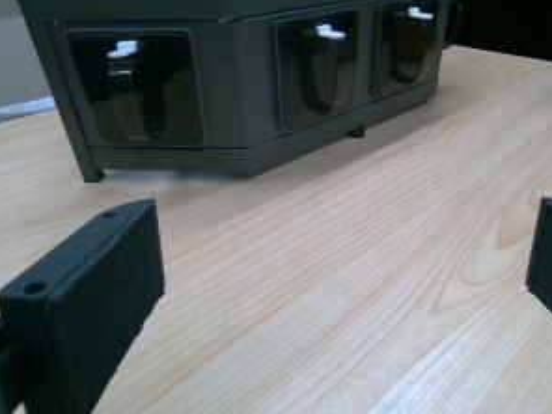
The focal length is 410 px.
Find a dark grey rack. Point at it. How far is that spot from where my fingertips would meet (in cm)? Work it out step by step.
Where the fingertips would meet: at (335, 217), depth ≈ 11.4 cm
Dark grey rack: at (248, 69), depth ≈ 27.8 cm
Ahead = object depth - fingertip depth = 27.8 - 11.4 = 16.4 cm
Right of the fingertips ≈ -4.5 cm
Down from the fingertips ≈ -9.0 cm
Total distance = sqrt(ahead^2 + right^2 + down^2) = sqrt(16.4^2 + (-4.5)^2 + (-9.0)^2) = 19.2 cm
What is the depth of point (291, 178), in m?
0.333
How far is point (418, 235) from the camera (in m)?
0.263
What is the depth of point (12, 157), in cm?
37.7
